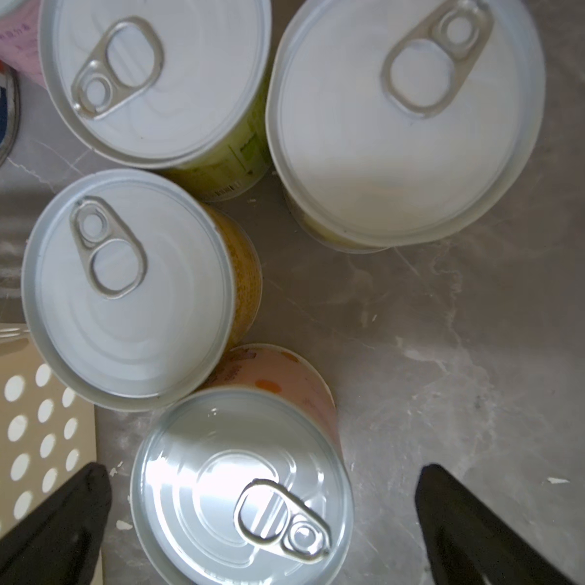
Query: In the gripper frame, what's the up/down move from the current aim to the pink can at [242, 506] in m? Use a full sentence.
Result: In the wrist view, the vertical jog that puts the tool tip in line with the pink can at [242, 506] is 0.021 metres down.
Query: What is the projected distance from the fingertips to the pink can at [242, 506] along the approach direction in m? Use a full sentence.
Result: The approach-axis offset between the TCP and the pink can at [242, 506] is 0.007 metres.
Query: How far must I translate sideways so my jaws align with the pink can at [242, 506] in m? Use a full sentence.
Result: For the fingers to line up with the pink can at [242, 506], the hand should shift 0.005 metres to the left.
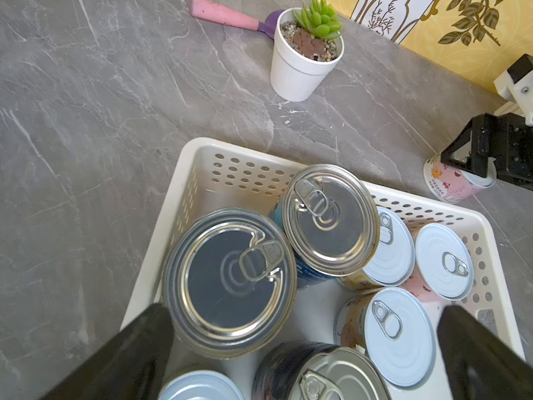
Query: What is the projected distance from the fingertips to the white perforated basket at [244, 173] along the approach direction in m? Use a full sentence.
Result: The approach-axis offset between the TCP and the white perforated basket at [244, 173] is 0.185 metres.
Query: How far must I translate sideways so my jaws align with the white perforated basket at [244, 173] in m? Use a full sentence.
Result: For the fingers to line up with the white perforated basket at [244, 173], the hand should shift 0.056 metres to the left.
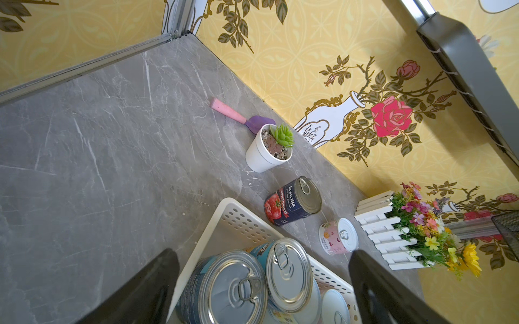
Query: What is the projected distance from the fingertips to the dark blue tomato can at [292, 202] along the approach direction in m? Use a full sentence.
Result: The approach-axis offset between the TCP and the dark blue tomato can at [292, 202] is 0.213 metres.
Query: How far must I translate sideways so my jaws align with the dark blue tomato can at [292, 202] in m? Use a full sentence.
Result: For the fingers to line up with the dark blue tomato can at [292, 202], the hand should shift 0.061 metres to the right.
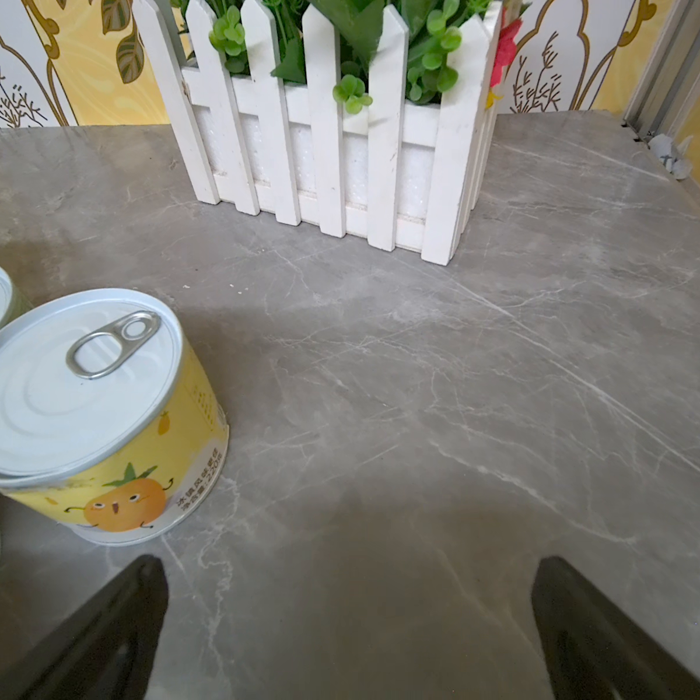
Query: What is the projected distance from the fingertips to the yellow can along the approach direction in m? Use a full sentence.
Result: The approach-axis offset between the TCP and the yellow can is 0.047 metres.
Query: How far must I translate sideways so my jaws align with the yellow can in m? Use a full sentence.
Result: For the fingers to line up with the yellow can, the hand should shift 0.087 metres to the left.
